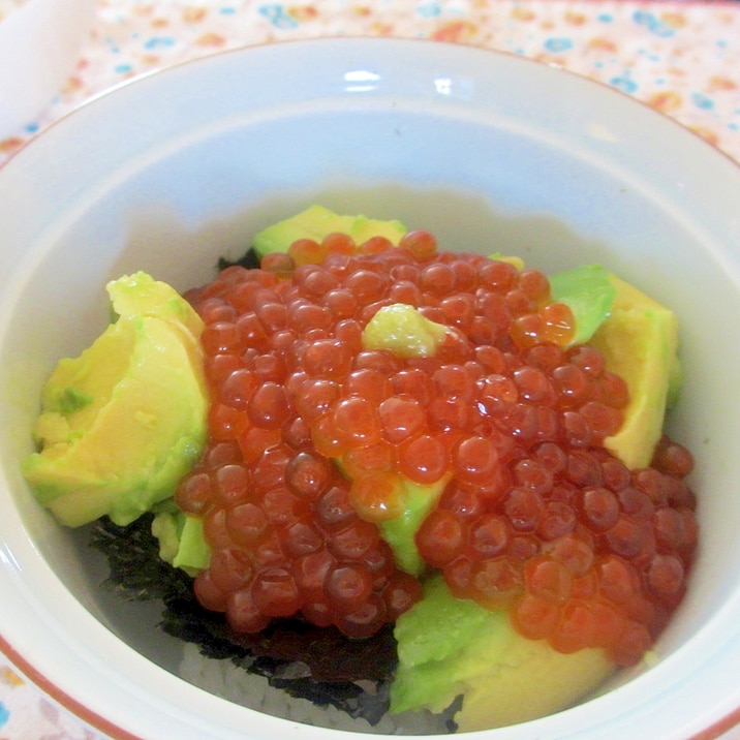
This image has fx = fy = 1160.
[request] What's the grasp width for the yellow-green avocado piece at pixel (123, 410)? Tell me briefly.
[reply] Maybe 2.5 centimeters.
[request] What's the grasp width for the pile of salmon roe? Tell me briefly.
[reply] Maybe 7.4 centimeters.
[request] Depth estimate for the yellow-green avocado piece at pixel (123, 410), please. Tell me briefly.
[reply] I'd estimate 16.8 centimeters.
